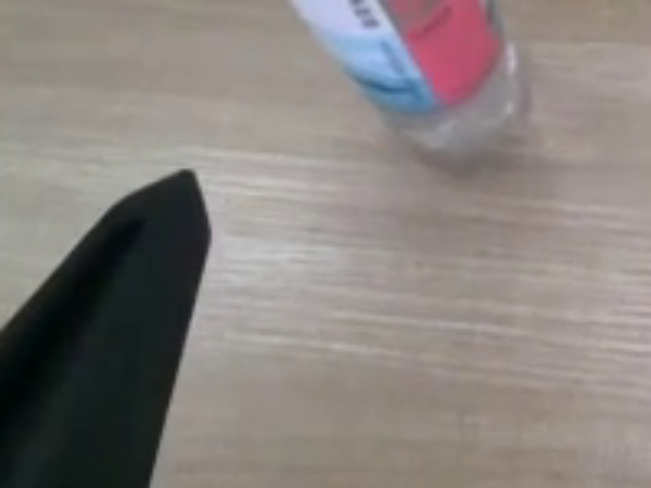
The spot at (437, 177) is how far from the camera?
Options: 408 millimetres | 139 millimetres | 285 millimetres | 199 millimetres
408 millimetres
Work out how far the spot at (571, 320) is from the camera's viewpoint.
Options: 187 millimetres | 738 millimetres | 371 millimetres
371 millimetres
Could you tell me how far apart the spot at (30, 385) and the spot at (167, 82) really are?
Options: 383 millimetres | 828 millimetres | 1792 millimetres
383 millimetres
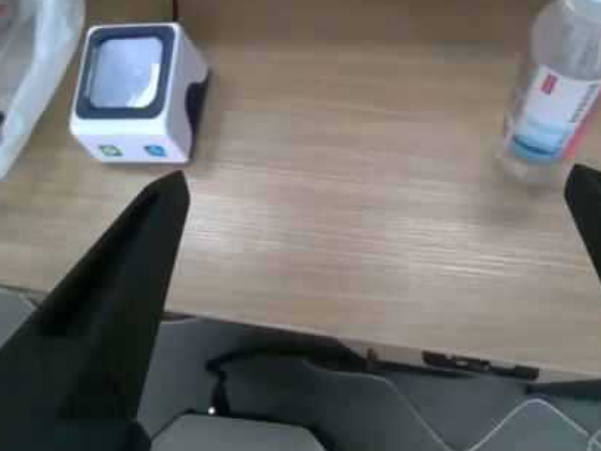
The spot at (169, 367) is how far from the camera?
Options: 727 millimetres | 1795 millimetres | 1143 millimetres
1143 millimetres
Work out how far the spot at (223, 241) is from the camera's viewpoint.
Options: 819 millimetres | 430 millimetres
430 millimetres
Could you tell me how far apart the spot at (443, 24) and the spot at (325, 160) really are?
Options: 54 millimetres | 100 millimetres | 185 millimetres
185 millimetres
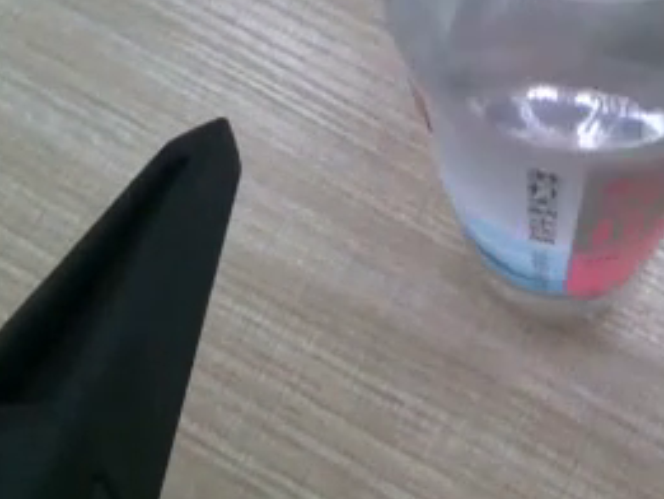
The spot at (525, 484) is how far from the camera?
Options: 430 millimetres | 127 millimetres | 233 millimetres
233 millimetres
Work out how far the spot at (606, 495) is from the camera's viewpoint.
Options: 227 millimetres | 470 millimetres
227 millimetres
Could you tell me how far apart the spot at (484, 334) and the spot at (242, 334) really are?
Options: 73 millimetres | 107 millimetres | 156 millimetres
73 millimetres
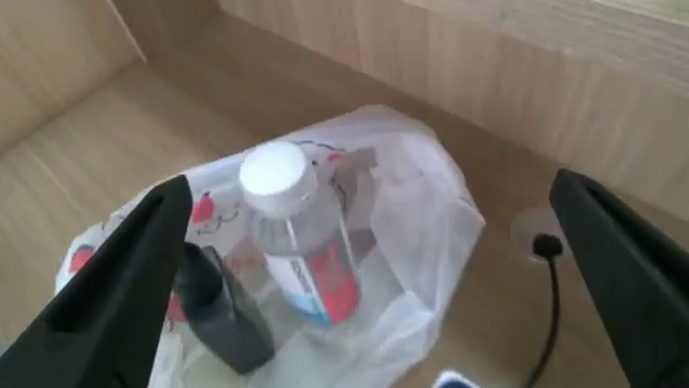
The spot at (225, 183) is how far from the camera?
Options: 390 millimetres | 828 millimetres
390 millimetres
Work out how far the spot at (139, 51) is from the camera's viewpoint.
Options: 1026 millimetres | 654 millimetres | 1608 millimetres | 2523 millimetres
654 millimetres
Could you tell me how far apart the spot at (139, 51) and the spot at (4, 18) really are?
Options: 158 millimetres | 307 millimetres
158 millimetres
